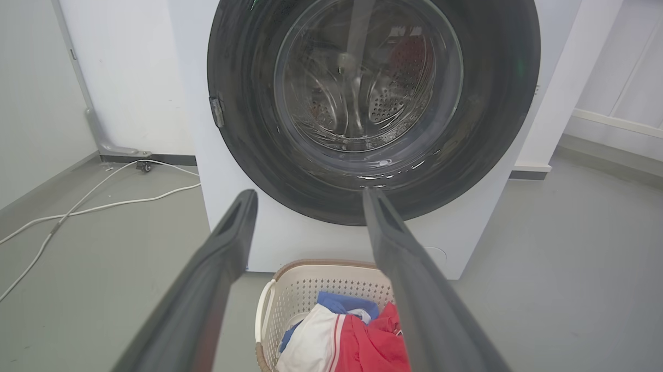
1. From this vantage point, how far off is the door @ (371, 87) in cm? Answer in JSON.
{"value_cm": 47.4}
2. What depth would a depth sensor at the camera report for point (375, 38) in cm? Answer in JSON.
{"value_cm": 42.0}
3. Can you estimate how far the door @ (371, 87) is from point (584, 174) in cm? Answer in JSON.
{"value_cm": 145.6}
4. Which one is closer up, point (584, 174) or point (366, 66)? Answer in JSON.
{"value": "point (366, 66)"}
